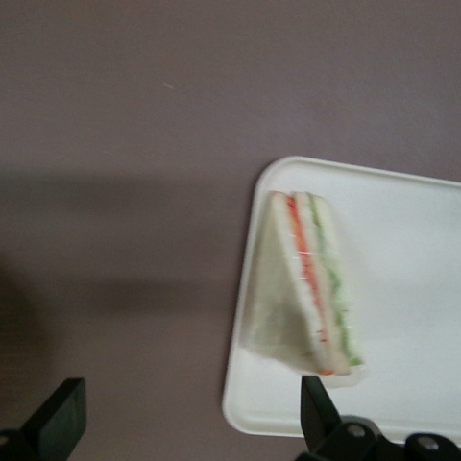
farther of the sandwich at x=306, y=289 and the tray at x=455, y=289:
The tray.
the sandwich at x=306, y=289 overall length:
15.2 cm.
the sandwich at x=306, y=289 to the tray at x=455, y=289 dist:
17.9 cm.
